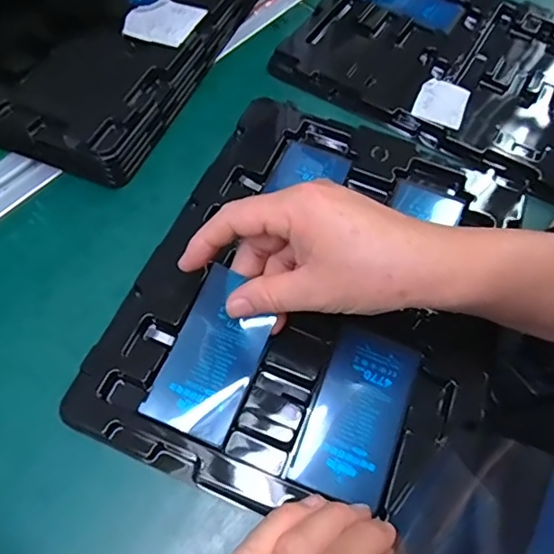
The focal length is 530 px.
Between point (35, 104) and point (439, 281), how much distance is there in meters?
0.29

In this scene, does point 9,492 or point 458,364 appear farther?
point 458,364

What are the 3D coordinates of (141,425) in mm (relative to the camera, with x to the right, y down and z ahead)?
(-72, 80, 286)

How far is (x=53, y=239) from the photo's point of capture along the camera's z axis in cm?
35.2

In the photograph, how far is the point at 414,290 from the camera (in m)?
0.26

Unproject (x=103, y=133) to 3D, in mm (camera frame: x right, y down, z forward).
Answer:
(-116, -96, 351)

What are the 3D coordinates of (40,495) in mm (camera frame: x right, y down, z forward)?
(-121, 112, 274)

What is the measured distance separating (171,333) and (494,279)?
0.18 m

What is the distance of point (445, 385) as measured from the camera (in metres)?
0.31

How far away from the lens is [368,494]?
0.28 metres

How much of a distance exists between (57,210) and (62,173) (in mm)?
33

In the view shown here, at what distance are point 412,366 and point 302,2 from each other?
1.185 ft

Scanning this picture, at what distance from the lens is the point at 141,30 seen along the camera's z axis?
402 millimetres

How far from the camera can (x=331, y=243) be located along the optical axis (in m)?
0.26

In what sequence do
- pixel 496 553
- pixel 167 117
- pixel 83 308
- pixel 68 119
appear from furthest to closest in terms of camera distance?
1. pixel 167 117
2. pixel 68 119
3. pixel 83 308
4. pixel 496 553

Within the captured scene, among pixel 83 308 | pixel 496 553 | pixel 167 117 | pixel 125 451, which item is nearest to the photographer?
pixel 496 553

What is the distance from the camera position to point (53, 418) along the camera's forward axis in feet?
0.96

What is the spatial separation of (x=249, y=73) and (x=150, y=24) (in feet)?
0.28

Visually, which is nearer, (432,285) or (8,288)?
(432,285)

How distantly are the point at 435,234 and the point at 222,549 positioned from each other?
192 mm

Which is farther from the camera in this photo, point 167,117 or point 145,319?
point 167,117

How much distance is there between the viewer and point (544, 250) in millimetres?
262

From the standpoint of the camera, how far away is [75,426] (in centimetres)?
29.1
